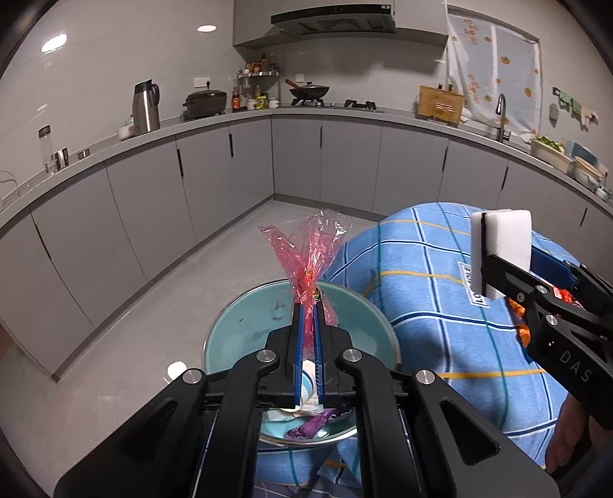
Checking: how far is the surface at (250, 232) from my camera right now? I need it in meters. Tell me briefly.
Around 1.55 m.
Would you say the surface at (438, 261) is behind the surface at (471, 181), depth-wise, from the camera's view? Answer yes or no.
no
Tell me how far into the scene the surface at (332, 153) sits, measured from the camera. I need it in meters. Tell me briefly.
Roughly 1.50 m from the viewpoint.
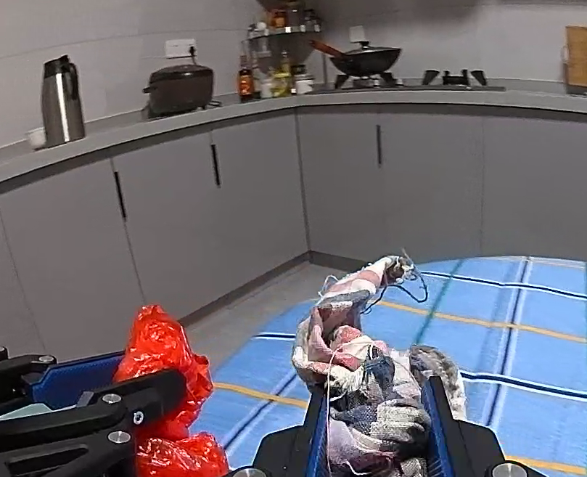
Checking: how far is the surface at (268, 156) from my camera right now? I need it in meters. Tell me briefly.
Around 1.78 m.
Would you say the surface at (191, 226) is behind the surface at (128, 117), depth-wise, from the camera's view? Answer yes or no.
no
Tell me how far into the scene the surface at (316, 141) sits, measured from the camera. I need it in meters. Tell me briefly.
Roughly 1.82 m from the viewpoint.
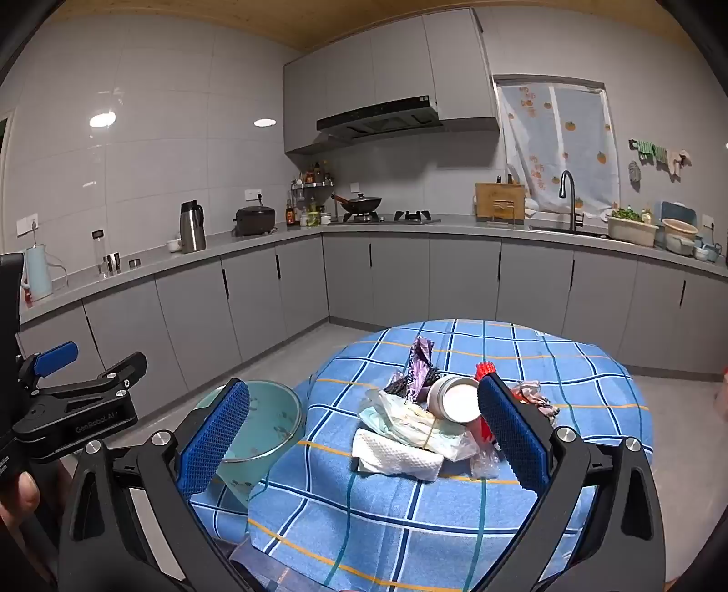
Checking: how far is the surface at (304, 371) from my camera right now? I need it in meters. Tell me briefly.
Around 1.60 m.
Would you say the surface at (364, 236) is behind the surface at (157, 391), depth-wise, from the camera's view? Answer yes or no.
yes
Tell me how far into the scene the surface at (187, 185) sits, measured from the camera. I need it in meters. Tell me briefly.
Roughly 1.56 m from the viewpoint.
